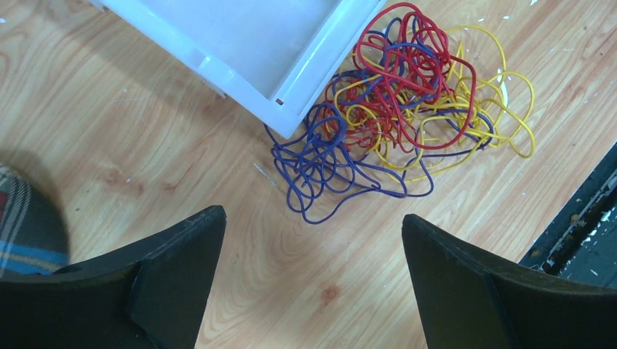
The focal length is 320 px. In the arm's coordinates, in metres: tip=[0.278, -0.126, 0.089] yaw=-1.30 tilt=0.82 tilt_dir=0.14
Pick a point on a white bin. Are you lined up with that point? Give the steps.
White bin: pixel (266, 47)
Where the gripper would land if it went straight down: (299, 195)
Error right in the picture ≈ -0.025 m
Error up in the picture ≈ 0.102 m
Picture right, in the arm's axes = (cos(yaw), sin(yaw)) = (cos(-1.30), sin(-1.30)) = (0.267, -0.964)
Picture up, in the arm's axes = (-sin(yaw), cos(yaw)) = (0.964, 0.267)
Move = error right * picture right + error up * picture up = -0.025 * (0.267, -0.964) + 0.102 * (0.964, 0.267) = (0.092, 0.051) m
Goal = tip + move = (0.278, -0.126) + (0.092, 0.051) = (0.370, -0.075) m
Distance to move = sqrt(0.092^2 + 0.051^2) = 0.105 m
Lined up (within 0.02 m)? 0.105 >= 0.02, so no
